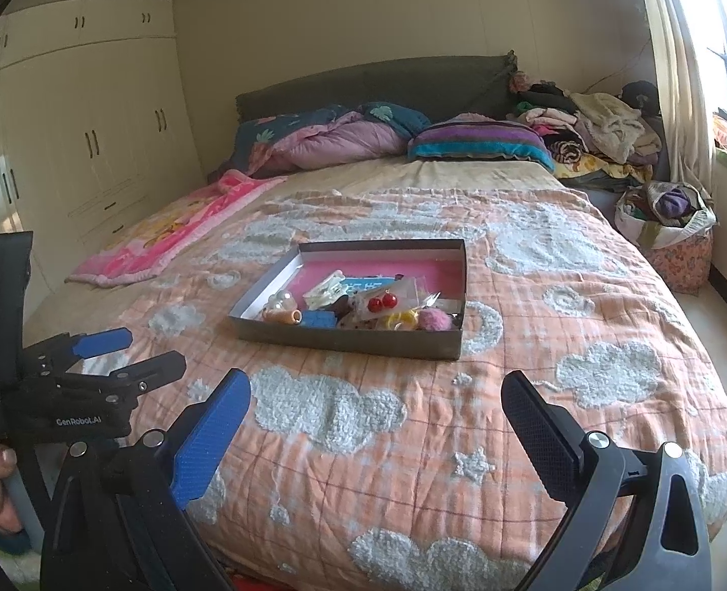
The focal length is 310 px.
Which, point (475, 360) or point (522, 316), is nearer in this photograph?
point (475, 360)

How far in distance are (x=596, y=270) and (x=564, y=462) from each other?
0.472 metres

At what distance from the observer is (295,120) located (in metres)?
1.381

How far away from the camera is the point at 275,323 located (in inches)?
14.31

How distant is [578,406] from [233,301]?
1.684ft

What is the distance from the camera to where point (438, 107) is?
177.2 centimetres

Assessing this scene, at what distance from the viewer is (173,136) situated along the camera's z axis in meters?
2.252

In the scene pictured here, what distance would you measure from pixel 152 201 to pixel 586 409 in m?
2.983

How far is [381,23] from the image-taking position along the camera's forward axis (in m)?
1.656

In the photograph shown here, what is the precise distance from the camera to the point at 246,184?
1.152 meters

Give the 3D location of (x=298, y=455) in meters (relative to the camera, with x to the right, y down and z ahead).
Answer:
(-0.061, 0.150, 0.260)

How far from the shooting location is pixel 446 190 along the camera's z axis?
0.799 meters

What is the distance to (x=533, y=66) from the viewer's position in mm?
1508

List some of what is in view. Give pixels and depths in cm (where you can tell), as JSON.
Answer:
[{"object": "yellow hair tie", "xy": [404, 318]}, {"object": "orange cloud-patterned quilt", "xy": [556, 320], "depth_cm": 33.4}]

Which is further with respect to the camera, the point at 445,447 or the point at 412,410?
the point at 412,410

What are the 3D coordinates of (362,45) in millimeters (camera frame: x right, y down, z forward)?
(-32, -1881, 1793)

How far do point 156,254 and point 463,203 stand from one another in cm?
88.0

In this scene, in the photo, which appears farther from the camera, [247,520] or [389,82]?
[389,82]
